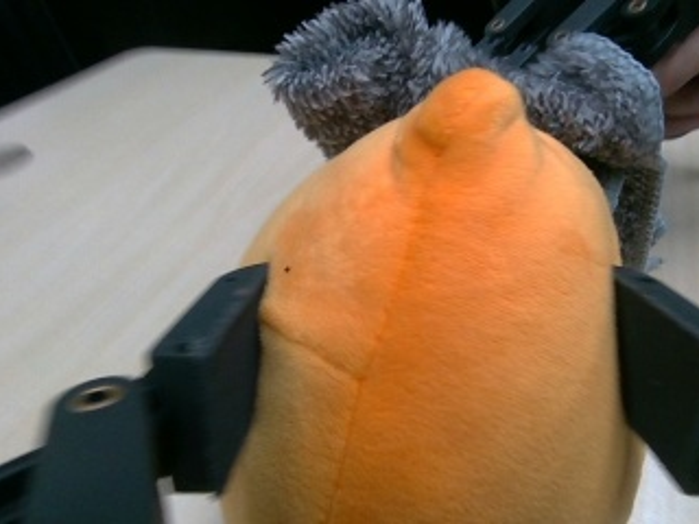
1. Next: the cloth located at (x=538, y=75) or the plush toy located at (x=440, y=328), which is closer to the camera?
plush toy
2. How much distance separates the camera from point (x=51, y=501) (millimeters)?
49
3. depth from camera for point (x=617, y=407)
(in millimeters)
79
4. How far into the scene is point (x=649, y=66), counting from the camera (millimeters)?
142
